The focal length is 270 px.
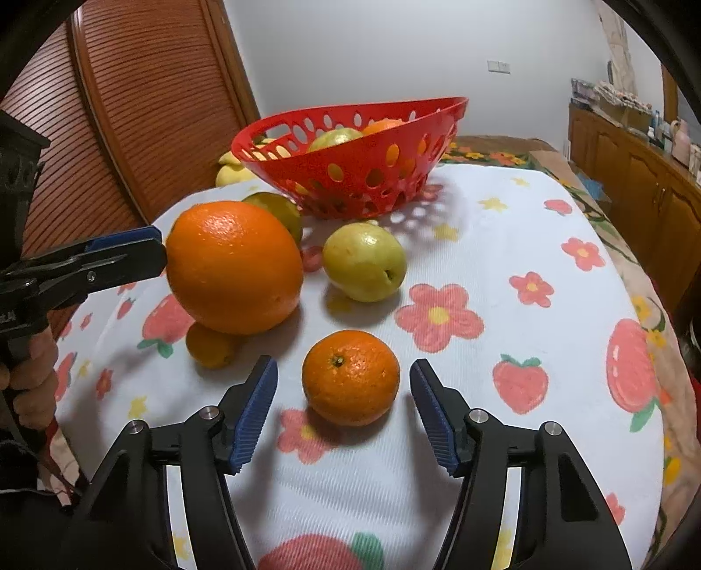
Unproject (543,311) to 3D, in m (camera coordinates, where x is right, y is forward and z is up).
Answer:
(0.131, 0.141, -0.013)

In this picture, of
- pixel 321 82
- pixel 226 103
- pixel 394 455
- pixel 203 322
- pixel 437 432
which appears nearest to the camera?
pixel 437 432

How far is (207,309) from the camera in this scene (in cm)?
12.6

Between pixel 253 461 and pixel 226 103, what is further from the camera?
pixel 226 103

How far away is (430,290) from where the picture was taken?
175mm

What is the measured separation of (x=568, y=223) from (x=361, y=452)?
26.7 centimetres

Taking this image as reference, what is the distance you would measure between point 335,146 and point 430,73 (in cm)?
197.4

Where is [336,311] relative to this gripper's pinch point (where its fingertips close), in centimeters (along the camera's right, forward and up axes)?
(-0.6, 5.1, 2.3)

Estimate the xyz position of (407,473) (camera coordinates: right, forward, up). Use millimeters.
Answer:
(29, 102, -84)

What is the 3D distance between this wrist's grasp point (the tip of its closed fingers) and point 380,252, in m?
0.06

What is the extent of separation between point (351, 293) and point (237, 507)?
14.1cm

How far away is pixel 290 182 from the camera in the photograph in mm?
195

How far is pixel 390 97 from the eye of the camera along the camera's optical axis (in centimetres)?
158.6

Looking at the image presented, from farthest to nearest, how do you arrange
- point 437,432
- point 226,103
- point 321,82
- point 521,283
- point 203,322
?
point 321,82 → point 226,103 → point 521,283 → point 203,322 → point 437,432

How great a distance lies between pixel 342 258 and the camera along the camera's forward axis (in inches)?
6.03

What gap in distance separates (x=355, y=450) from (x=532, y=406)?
94 millimetres

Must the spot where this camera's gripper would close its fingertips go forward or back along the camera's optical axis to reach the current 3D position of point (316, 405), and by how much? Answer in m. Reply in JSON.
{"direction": "back", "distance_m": 0.020}

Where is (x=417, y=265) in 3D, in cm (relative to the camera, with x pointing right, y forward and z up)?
(5.5, 19.6, 1.9)

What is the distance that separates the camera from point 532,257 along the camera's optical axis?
175mm

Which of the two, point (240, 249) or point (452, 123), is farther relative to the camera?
point (452, 123)

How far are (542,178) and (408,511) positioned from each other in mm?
373

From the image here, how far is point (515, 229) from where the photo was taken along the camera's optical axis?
20.0cm

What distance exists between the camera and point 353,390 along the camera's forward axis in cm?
10.3

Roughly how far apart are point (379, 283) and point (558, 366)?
12.0 centimetres

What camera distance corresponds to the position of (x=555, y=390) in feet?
0.35

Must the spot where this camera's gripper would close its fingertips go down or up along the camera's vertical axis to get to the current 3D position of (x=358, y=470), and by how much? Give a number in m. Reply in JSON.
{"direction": "down", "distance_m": 0.048}

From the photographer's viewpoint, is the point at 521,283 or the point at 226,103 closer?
the point at 521,283
